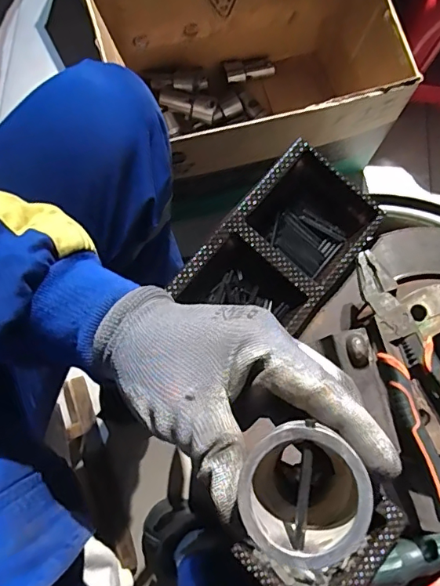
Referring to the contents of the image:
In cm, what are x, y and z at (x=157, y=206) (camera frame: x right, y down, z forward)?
(-5.6, -7.8, 43.3)

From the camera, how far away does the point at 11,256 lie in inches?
10.07

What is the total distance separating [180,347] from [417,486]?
1.027 ft

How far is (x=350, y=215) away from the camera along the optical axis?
1.614 ft

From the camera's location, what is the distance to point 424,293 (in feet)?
1.39

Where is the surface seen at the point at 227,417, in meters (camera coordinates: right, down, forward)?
(0.004, 0.056, 0.226)

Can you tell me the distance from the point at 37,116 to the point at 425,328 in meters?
0.37

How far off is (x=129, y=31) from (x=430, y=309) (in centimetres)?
56.6

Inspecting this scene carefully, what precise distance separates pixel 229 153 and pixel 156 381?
1.490 feet

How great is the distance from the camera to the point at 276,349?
219mm

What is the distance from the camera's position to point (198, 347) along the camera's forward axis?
22.9 cm

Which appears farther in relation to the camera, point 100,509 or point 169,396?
point 100,509

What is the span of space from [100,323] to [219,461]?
0.306 feet

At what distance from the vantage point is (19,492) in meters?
0.30

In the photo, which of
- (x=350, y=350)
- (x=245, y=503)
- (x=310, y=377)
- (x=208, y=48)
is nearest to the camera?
(x=245, y=503)

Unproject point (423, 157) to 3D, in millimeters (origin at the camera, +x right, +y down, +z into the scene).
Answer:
(357, -237, 822)

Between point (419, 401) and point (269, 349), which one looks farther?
point (419, 401)

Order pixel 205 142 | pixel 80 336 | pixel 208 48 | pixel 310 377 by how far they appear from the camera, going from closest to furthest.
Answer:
pixel 310 377, pixel 80 336, pixel 205 142, pixel 208 48

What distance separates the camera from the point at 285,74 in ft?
2.73

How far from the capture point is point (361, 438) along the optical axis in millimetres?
199

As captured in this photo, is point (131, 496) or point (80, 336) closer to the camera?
point (80, 336)

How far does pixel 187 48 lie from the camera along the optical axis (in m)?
0.74

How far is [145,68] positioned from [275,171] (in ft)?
1.49
